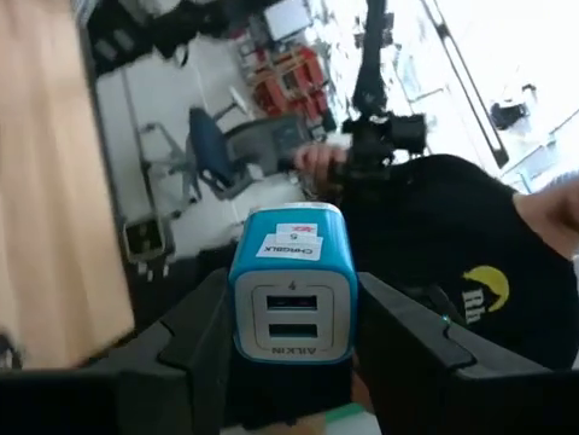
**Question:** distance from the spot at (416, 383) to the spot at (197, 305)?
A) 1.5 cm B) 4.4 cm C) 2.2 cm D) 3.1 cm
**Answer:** B

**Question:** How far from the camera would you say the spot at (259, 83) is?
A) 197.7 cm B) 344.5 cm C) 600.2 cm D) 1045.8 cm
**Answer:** B

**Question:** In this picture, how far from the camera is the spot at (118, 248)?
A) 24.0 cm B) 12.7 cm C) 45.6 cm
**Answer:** C

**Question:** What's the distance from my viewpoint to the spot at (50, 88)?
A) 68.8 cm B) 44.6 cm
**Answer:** B

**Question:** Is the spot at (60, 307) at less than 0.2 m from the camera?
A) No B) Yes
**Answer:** A

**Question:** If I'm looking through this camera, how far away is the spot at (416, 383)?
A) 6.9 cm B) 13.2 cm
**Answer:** A

